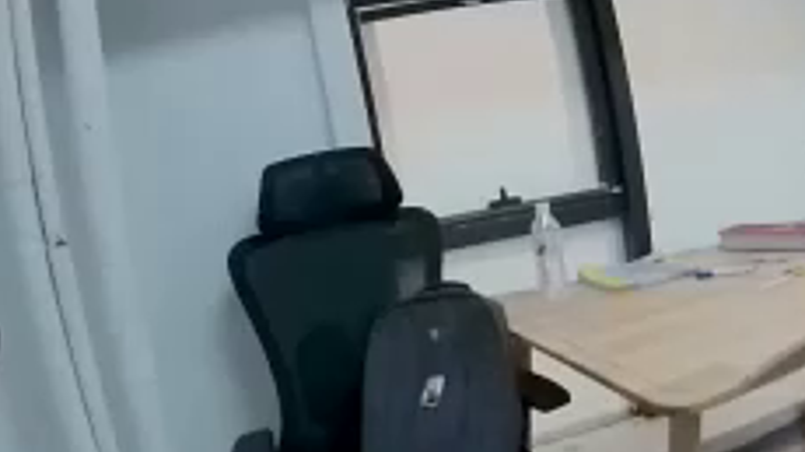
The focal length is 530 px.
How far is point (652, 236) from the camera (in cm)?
177.6
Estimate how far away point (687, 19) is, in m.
1.725
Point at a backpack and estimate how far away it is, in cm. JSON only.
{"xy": [446, 418], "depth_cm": 104.2}
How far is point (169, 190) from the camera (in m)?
1.327
